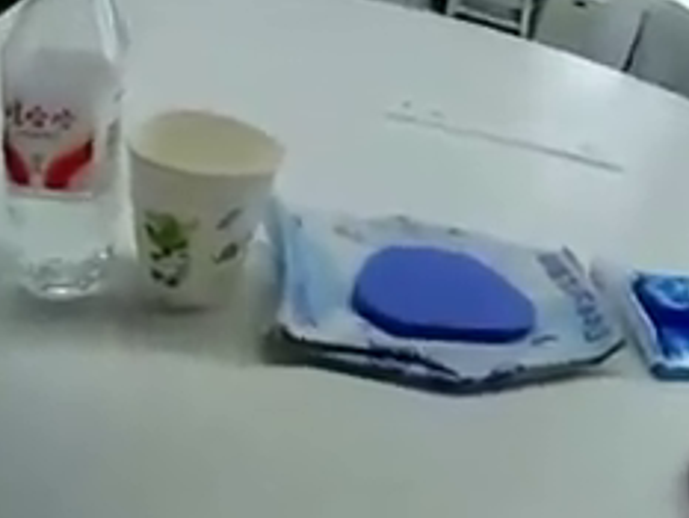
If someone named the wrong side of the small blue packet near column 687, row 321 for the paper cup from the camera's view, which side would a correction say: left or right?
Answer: left
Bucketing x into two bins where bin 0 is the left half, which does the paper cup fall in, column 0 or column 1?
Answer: column 0
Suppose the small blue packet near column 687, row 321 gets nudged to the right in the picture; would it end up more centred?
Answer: no
